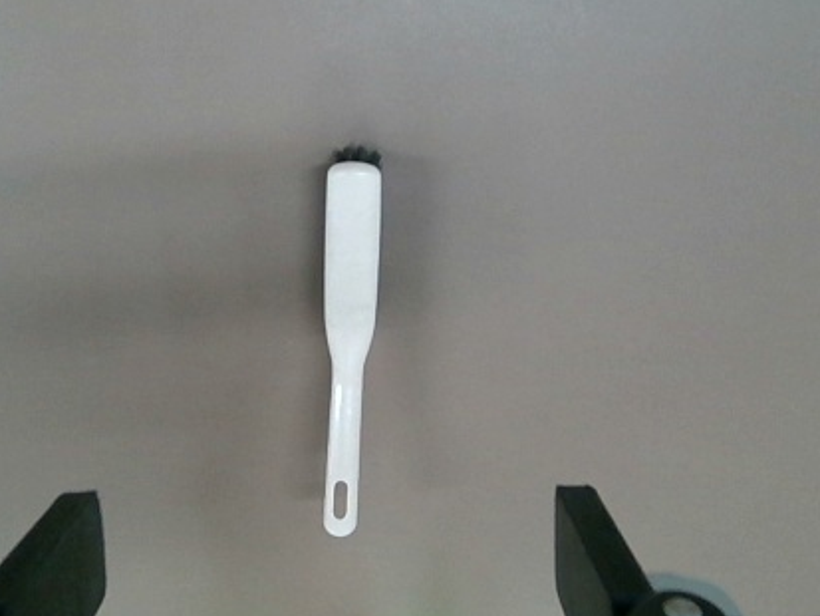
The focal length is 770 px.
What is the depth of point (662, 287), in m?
0.610
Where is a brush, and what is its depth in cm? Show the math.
Position in the image: (350, 253)
Endpoints: (342, 535), (355, 146)
Span in the image = sqrt((355 - 342)**2 + (535 - 146)**2) = 389 px
Physical span ~ 30.8 cm
Depth = focal length * physical span / span in the image = 770 * 30.8 / 389 = 61.0 cm
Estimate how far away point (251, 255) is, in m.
0.606
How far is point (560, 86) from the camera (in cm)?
57.2
